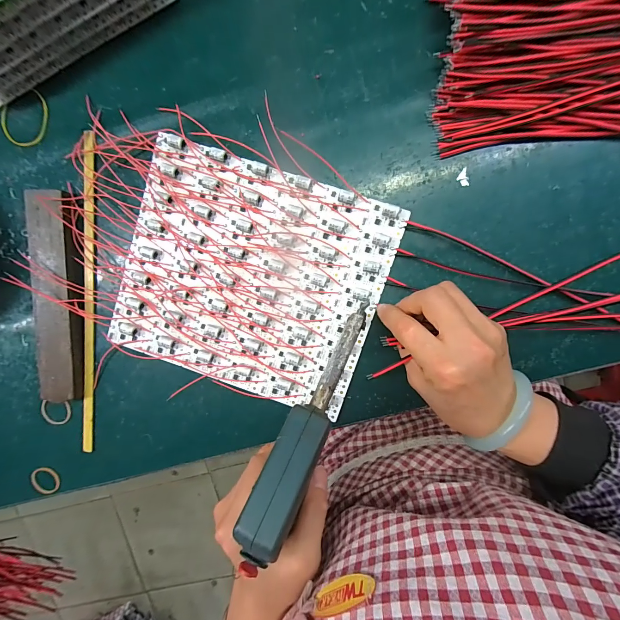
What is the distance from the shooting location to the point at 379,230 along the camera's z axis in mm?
278

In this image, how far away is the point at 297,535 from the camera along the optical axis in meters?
0.209

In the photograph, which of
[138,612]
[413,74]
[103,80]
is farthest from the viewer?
[138,612]

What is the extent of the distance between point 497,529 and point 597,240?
24.4cm

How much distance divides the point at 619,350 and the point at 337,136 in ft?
1.007

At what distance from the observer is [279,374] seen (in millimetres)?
297

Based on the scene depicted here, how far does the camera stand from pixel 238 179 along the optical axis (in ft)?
0.938

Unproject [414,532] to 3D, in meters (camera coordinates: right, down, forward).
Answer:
(0.064, 0.137, 0.187)

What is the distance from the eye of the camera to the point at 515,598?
0.463 feet

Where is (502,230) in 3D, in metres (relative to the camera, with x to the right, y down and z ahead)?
(0.166, -0.068, 0.268)

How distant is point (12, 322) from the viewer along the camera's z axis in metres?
0.331

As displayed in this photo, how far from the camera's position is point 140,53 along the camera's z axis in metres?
0.296

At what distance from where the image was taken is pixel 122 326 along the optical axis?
0.306m

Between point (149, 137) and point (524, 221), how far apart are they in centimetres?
34.3

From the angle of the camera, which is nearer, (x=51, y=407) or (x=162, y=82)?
(x=162, y=82)

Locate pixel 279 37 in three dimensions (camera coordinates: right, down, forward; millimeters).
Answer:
(-27, -240, 280)

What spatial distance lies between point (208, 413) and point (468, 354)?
0.243 m

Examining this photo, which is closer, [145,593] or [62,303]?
[62,303]

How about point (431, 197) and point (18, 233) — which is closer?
point (431, 197)

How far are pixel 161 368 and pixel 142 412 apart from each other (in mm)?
54

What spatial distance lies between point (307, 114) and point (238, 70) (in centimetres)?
7.6

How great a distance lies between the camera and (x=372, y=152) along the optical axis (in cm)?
27.7

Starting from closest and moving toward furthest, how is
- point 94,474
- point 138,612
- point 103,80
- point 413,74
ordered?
point 413,74 → point 103,80 → point 94,474 → point 138,612
